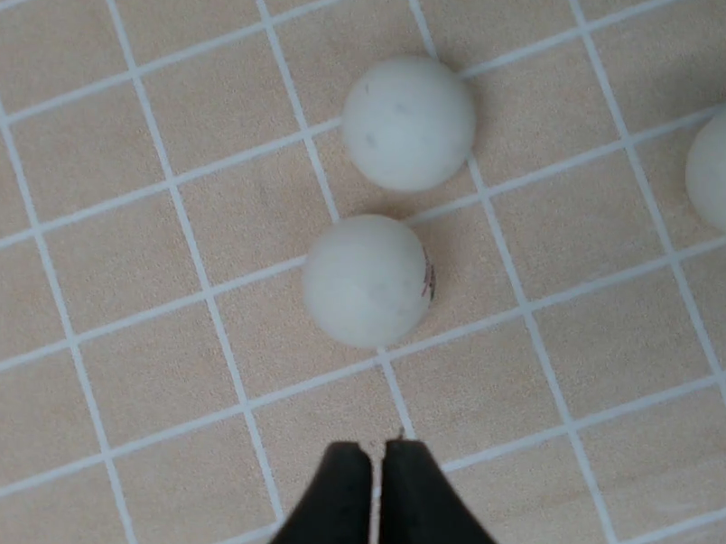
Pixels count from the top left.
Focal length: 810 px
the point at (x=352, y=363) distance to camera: 26 cm.
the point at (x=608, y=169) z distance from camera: 26 cm.
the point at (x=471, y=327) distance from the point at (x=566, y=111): 8 cm.
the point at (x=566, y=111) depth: 26 cm.
